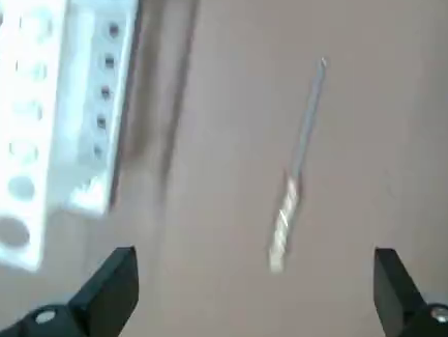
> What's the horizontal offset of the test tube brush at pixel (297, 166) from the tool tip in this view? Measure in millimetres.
Something like 22 millimetres right.
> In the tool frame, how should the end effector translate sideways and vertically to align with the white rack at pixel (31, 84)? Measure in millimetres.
Shift 156 millimetres left and 60 millimetres up.
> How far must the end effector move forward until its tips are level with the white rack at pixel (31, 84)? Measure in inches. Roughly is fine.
About 4 inches along the axis.
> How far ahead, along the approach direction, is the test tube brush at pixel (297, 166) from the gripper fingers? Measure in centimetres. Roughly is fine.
Approximately 19 centimetres.
